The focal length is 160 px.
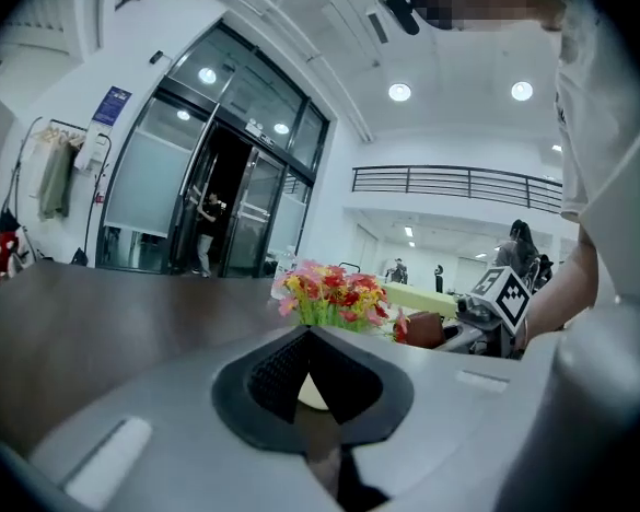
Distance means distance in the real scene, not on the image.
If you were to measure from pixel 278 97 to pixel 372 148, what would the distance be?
118.74 inches

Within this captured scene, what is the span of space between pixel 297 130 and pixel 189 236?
2.94 metres

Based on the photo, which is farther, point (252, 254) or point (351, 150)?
point (351, 150)

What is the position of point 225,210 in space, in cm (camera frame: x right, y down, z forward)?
(-148.0, -70.7, 230.3)

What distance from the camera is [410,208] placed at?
140.14 inches

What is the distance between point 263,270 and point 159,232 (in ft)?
6.16

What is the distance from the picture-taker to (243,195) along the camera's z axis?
2.42m

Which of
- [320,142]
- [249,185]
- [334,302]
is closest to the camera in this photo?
[334,302]

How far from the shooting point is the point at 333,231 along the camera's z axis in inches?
166.94

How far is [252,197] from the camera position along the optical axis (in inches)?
101.34

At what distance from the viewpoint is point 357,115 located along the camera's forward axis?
346.3 centimetres

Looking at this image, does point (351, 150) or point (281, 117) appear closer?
point (281, 117)

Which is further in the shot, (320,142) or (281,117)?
(320,142)

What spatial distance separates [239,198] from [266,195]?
55.4cm

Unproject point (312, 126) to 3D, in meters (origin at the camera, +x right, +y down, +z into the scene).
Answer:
(-0.145, -3.162, 3.350)

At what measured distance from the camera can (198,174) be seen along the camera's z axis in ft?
5.95

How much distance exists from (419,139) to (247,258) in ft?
16.99

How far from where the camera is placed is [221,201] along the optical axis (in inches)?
87.25

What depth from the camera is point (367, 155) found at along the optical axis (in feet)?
14.14

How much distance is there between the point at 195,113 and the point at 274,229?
2.37m

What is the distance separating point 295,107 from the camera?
9.251 ft

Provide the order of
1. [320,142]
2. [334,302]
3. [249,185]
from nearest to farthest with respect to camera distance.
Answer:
[334,302], [249,185], [320,142]

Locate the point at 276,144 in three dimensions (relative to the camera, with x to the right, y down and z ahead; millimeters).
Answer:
(-777, -2020, 2558)
